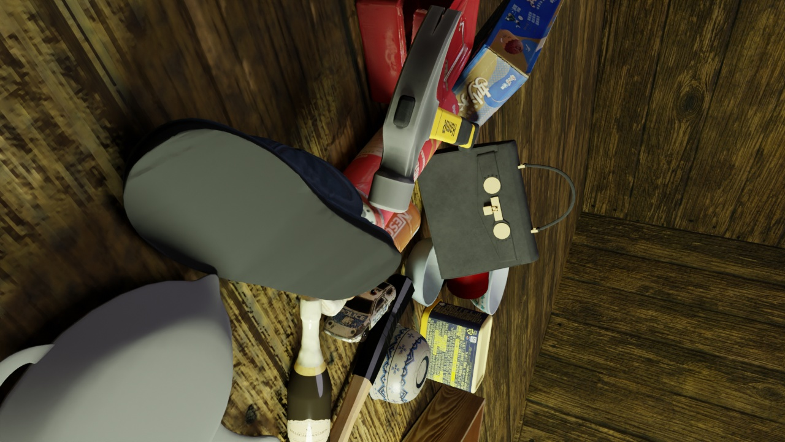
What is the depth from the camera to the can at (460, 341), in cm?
97.1
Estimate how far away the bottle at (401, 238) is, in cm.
62.3
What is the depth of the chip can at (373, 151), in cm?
63.1
